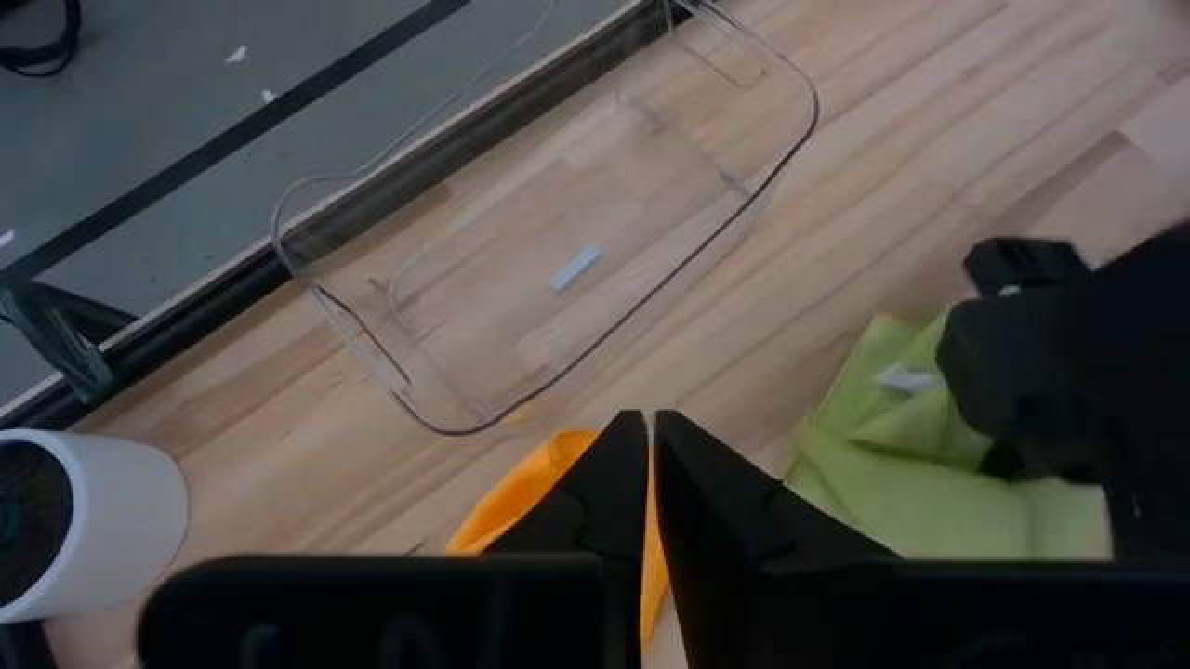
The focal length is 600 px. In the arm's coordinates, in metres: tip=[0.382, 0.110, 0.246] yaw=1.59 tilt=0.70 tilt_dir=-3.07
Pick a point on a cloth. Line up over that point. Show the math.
Cloth: at (534, 474)
Going straight down, the gripper lands at: (640, 526)
Offset right in the image ≈ -0.059 m
Offset up in the image ≈ 0.027 m
Image right, in the arm's axes = (cos(yaw), sin(yaw)) = (cos(1.59), sin(1.59)) = (-0.019, 1.000)
Image up, in the arm's axes = (-sin(yaw), cos(yaw)) = (-1.000, -0.019)
Move = offset right × image right + offset up × image up = -0.059 × (-0.019, 1.000) + 0.027 × (-1.000, -0.019) = (-0.026, -0.060) m
Goal = tip + move = (0.382, 0.110) + (-0.026, -0.060) = (0.356, 0.050) m
Distance to move = √((-0.026)² + (-0.060)²) = 0.065 m
Lined up already (within 0.02 m)? 0.065 ≥ 0.02, so no
